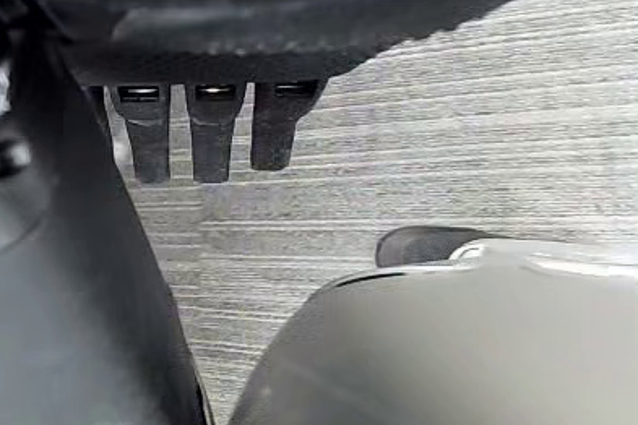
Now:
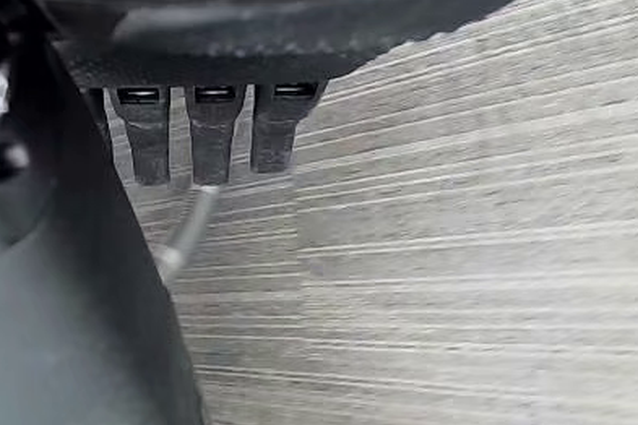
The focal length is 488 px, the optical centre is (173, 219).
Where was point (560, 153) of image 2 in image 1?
[435, 151]
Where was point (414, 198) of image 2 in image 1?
[310, 181]
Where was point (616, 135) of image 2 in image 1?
[481, 140]
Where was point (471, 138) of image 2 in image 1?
[363, 130]
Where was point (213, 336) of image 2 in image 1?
hidden
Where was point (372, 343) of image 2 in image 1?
[261, 313]
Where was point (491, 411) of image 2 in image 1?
hidden
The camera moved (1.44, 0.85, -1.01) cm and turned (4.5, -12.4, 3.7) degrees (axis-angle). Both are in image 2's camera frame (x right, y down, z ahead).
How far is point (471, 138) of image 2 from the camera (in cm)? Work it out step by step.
In image 1: (363, 130)
Lens distortion: small
Corrected for the turn = (363, 130) rotated by (-4.5, 12.4, -3.7) degrees = (489, 144)
Parallax in x = 489 - 471 = 18 px
Pixels from centre = 489 - 173 = 316 px
Depth = (focal length * move right - pixels from centre * move ahead) / parallax = (488 * 1.44 - 316 * (-1.01)) / 18 = (702.72 - (-319.16)) / 18 = 1021.88 / 18 = 56.8 cm
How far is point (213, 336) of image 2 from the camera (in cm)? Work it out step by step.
In image 1: hidden, so can't triangulate
Depth: about 74.1 cm
